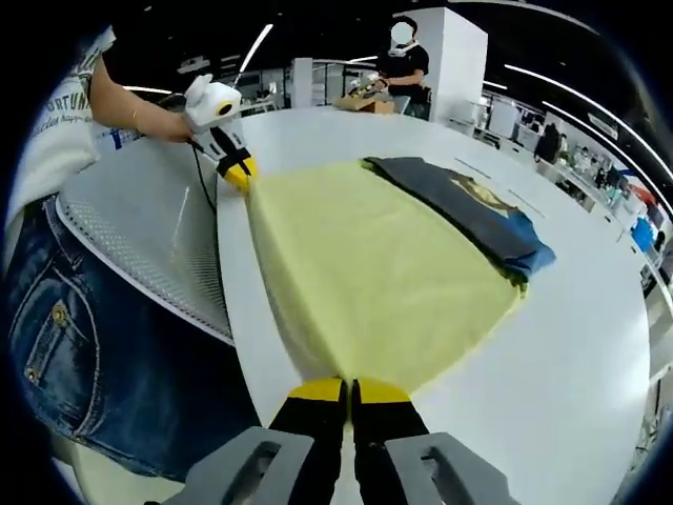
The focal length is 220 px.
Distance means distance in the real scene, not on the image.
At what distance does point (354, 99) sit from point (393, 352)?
1527mm

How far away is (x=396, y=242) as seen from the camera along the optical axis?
22.5 cm

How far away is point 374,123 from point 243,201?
784 millimetres

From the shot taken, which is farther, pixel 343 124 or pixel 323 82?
pixel 323 82

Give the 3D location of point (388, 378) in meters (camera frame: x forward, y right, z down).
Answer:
(0.131, 0.027, 0.067)

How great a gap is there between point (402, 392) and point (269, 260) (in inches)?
6.43

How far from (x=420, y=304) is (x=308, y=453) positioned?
0.474 ft

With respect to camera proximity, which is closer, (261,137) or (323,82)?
(261,137)

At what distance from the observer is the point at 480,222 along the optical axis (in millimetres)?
260

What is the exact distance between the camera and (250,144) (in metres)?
0.522

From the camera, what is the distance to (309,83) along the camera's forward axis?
3817 mm

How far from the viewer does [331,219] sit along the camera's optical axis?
24.9cm

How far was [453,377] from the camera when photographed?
13.0cm

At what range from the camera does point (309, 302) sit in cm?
16.5

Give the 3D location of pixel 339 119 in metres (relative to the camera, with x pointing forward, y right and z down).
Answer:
(0.832, -0.032, -0.697)

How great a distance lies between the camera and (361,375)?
128mm

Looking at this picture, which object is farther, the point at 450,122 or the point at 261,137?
the point at 450,122
